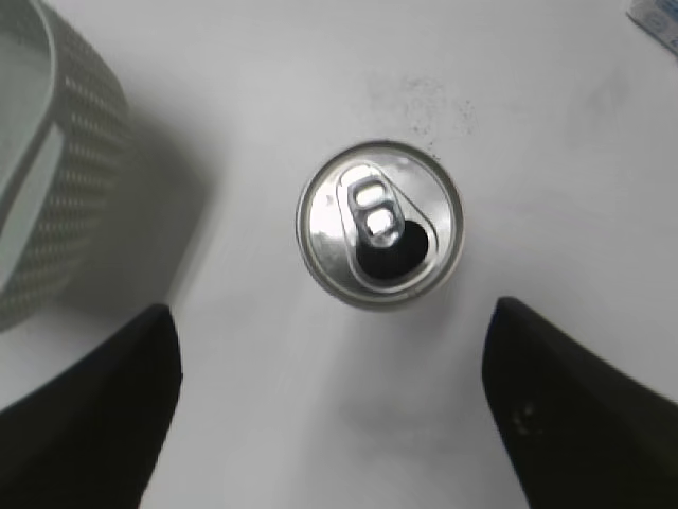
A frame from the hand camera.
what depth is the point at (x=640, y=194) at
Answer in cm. 29.8 cm.
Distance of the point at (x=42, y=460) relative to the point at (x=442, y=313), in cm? 25.7 cm.
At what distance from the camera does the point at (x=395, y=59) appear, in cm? 30.3 cm.
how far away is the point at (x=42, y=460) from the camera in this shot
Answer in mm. 65 mm.
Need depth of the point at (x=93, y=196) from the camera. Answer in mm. 230 mm.
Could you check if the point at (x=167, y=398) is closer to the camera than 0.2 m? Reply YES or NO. YES.
